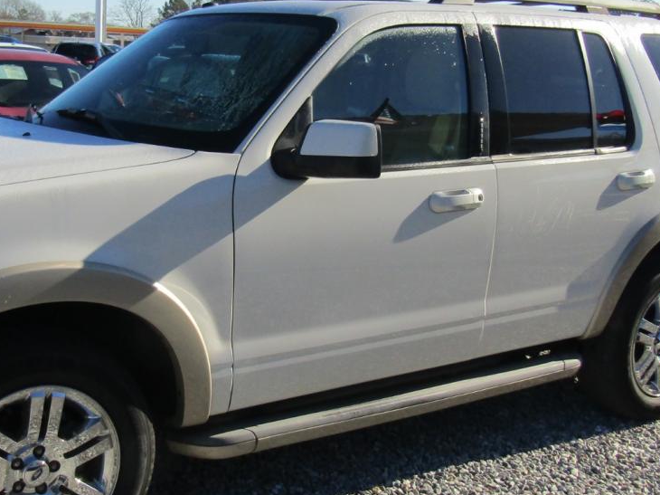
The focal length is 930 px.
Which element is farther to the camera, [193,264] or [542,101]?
[542,101]

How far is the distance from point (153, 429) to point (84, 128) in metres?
1.23

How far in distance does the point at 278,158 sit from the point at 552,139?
147 cm

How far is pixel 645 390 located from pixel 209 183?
107 inches

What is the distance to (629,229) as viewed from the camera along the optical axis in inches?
171

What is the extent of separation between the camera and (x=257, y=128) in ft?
10.4

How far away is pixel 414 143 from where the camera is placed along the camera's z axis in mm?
3600

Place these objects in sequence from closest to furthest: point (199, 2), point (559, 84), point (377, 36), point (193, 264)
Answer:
point (193, 264)
point (377, 36)
point (559, 84)
point (199, 2)

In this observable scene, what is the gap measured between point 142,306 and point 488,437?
7.29 feet

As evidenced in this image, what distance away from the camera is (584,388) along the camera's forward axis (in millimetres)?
4765

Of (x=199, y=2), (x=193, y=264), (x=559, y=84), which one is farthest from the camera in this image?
(x=199, y=2)

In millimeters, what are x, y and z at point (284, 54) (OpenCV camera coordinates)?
(-171, -714, 3432)

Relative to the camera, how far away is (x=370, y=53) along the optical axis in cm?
351

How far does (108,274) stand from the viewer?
277cm

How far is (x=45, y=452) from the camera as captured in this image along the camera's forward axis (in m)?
2.80

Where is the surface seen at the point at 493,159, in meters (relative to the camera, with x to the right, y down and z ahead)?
(0.65, -0.35, 3.82)

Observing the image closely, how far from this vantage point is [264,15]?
3.72 metres

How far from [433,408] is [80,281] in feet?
5.35

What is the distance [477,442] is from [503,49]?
1788mm

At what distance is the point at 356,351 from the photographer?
11.5 ft

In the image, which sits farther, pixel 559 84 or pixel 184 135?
pixel 559 84

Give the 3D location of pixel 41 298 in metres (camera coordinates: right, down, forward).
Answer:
(-0.85, 0.15, 2.67)

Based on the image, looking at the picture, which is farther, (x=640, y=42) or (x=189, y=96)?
(x=640, y=42)
